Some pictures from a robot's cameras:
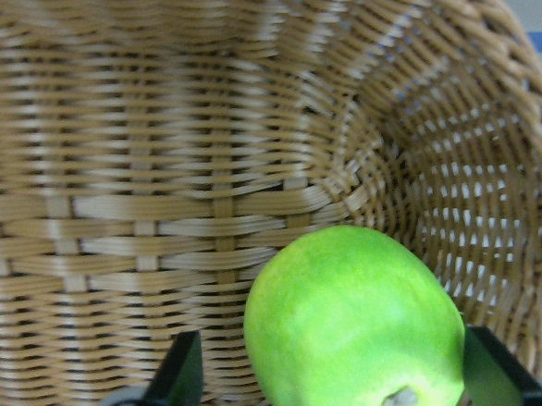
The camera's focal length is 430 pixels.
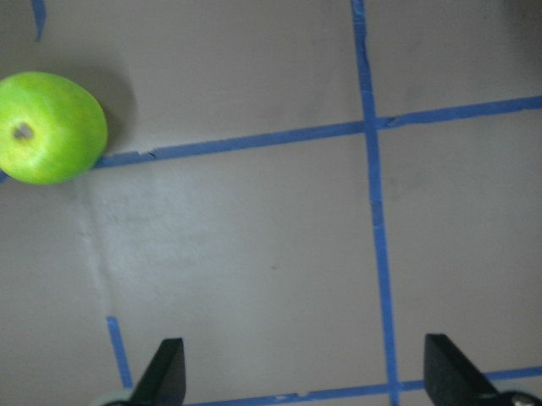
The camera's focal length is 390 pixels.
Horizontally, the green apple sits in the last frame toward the left.
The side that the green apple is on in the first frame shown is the right.
